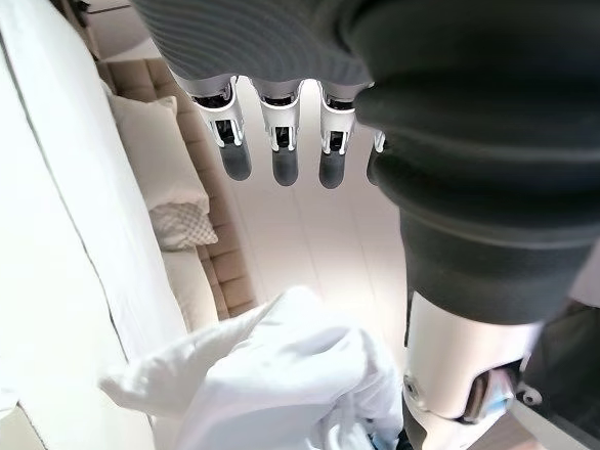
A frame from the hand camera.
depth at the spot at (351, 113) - 0.141 m
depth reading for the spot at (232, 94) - 0.130 m
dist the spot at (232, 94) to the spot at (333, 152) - 0.060 m
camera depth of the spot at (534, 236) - 0.049 m
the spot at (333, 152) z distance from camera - 0.168 m
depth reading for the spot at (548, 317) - 0.061 m
